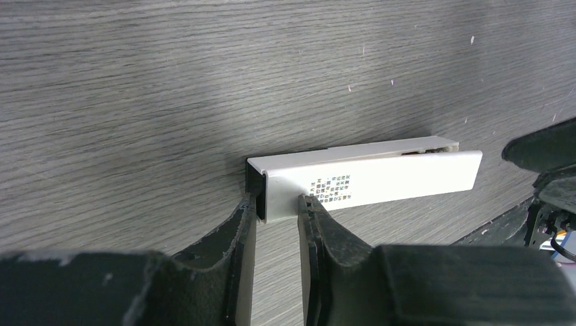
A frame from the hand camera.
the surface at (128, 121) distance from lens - 0.124 meters.
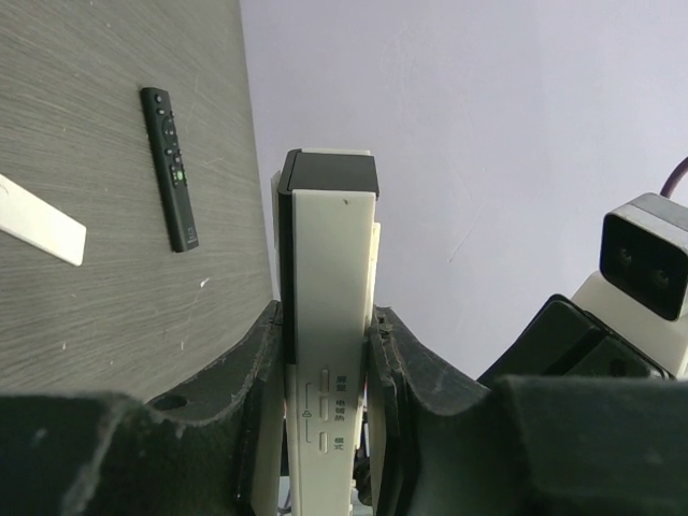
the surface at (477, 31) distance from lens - 0.790 meters.
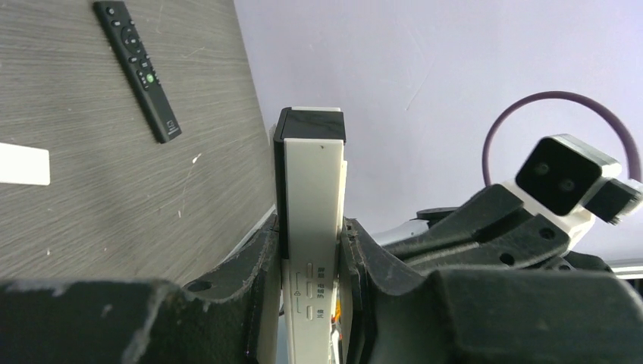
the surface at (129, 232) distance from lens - 0.325 meters.
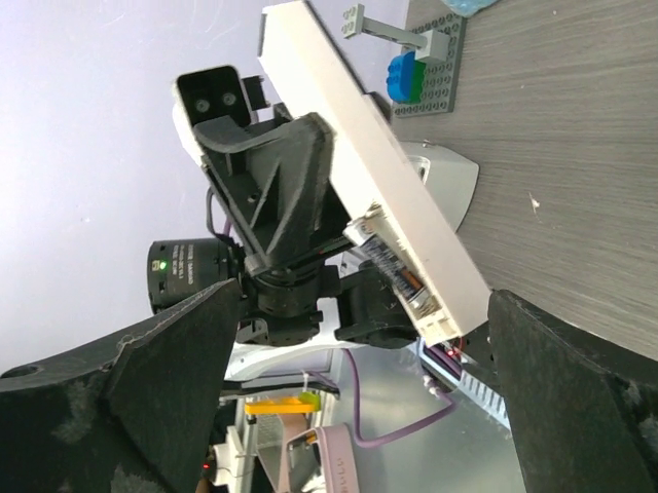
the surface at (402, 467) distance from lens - 0.606 meters.
